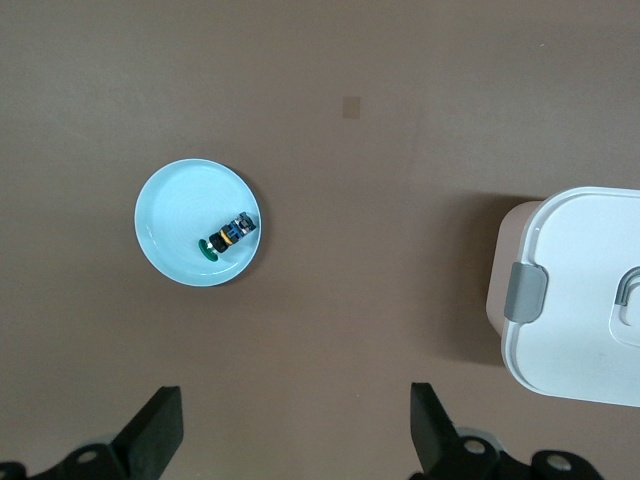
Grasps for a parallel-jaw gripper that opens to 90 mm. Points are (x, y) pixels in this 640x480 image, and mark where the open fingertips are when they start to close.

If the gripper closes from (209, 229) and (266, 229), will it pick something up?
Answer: Yes

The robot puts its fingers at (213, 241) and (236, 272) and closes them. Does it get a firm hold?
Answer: No

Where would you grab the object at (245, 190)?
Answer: [[203, 230], [217, 266]]

